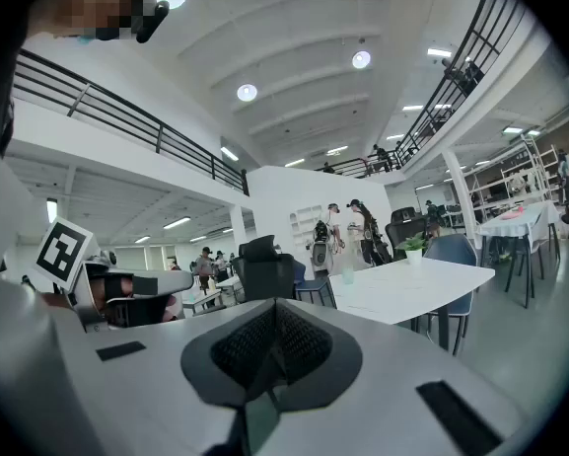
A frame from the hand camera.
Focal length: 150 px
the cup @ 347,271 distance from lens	0.8 metres
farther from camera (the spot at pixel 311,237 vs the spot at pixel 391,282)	the spot at pixel 311,237
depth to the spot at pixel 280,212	4.1 metres
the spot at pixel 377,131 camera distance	5.1 metres
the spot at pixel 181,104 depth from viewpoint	2.5 metres
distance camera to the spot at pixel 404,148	4.3 metres
